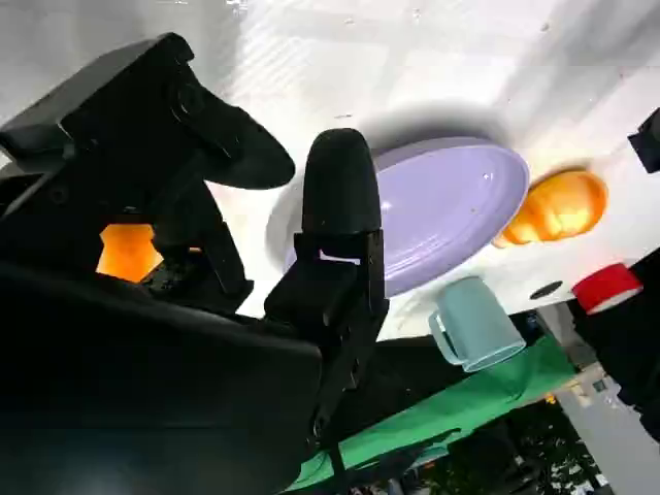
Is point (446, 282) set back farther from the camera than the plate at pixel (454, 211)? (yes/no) yes
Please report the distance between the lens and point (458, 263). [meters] approximately 0.374 m
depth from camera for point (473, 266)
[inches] approximately 18.4 in
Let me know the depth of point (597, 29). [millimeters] approximately 230 mm
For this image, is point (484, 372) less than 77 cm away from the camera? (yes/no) no
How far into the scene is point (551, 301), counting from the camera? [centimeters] approximately 73.8 cm
